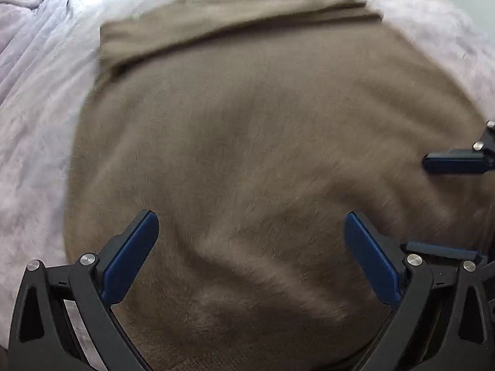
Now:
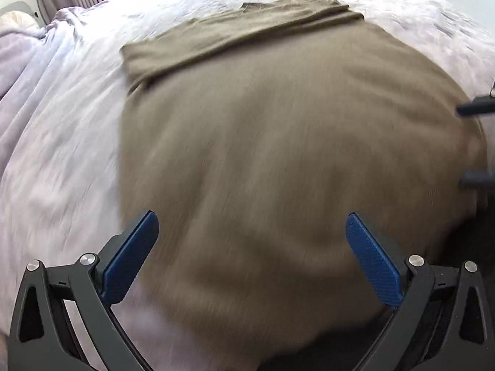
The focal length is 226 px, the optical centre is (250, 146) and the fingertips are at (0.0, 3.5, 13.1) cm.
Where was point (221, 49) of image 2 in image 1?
[211, 35]
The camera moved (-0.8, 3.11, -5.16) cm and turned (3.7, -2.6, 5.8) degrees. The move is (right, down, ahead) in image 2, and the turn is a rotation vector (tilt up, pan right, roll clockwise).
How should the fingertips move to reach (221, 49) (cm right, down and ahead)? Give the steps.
Match in image 1: (211, 35)
Lens distortion: too large to triangulate
Estimated depth ≈ 31.1 cm
Right of the camera ≈ -4.2 cm
Down from the camera ≈ -14.5 cm
From the fingertips = (right, down, depth) − fingertips = (-4.2, -14.5, 31.1) − (0.0, 3.5, 13.1) = (-4.2, -18.0, 18.0) cm
Would the fingertips close on that exact spot? no
